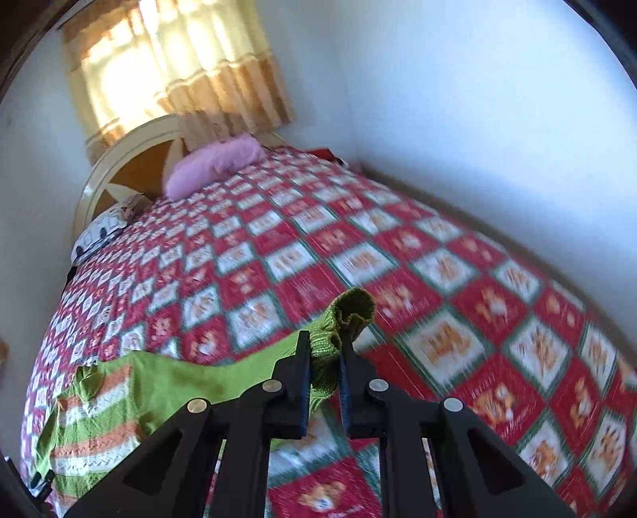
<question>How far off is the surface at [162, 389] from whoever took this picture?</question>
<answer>27.6 centimeters</answer>
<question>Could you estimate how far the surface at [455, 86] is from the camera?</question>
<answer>76.8 centimeters</answer>
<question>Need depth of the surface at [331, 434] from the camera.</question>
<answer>20.2 centimeters</answer>
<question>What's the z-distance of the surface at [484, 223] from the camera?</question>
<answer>108.8 centimeters</answer>
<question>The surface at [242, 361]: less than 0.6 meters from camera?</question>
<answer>yes</answer>
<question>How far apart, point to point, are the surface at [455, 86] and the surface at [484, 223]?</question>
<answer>73.6 centimeters</answer>
